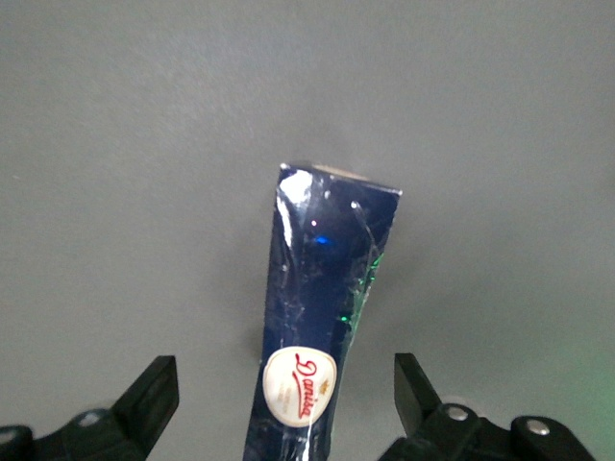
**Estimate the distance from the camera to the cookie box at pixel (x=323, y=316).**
~150 mm.

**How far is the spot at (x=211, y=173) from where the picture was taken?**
~241 mm.

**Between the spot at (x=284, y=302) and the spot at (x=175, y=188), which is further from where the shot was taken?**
The spot at (x=175, y=188).

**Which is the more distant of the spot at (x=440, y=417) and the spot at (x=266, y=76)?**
The spot at (x=266, y=76).

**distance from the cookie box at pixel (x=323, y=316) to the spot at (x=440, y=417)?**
~60 mm.

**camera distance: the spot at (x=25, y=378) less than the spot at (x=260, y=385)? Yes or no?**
No.

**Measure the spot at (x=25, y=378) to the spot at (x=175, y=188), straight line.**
~184 mm.

